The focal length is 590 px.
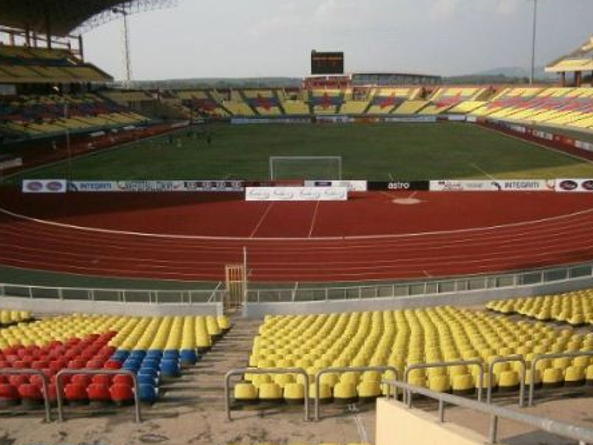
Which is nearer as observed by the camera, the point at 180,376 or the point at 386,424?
the point at 386,424

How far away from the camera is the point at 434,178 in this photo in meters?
53.6

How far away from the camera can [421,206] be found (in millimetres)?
42304

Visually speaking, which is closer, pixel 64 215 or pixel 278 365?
pixel 278 365

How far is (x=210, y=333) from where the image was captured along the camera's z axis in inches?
701

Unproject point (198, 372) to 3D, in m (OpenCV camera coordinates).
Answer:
(-2.29, 3.49, 13.88)

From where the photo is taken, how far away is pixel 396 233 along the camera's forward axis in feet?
116

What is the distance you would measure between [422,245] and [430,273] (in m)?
4.68

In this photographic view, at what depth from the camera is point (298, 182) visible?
47646mm

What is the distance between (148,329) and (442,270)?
51.5 feet

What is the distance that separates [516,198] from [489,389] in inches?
1487

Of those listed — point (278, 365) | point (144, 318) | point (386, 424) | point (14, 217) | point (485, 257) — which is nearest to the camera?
point (386, 424)

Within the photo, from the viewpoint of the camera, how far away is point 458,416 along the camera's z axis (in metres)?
8.92

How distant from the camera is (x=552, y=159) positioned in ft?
207

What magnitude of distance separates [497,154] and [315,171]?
2378cm

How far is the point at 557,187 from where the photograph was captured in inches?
1841

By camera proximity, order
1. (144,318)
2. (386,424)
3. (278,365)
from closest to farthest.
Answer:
(386,424) < (278,365) < (144,318)

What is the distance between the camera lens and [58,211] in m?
42.4

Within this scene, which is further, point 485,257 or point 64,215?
point 64,215

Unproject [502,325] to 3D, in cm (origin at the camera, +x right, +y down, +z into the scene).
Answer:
(591, 294, 1671)

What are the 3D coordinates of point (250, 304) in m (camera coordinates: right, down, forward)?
(-1.72, 3.07, 22.30)

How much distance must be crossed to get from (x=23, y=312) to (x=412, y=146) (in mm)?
62262

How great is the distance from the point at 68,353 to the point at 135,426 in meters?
4.80
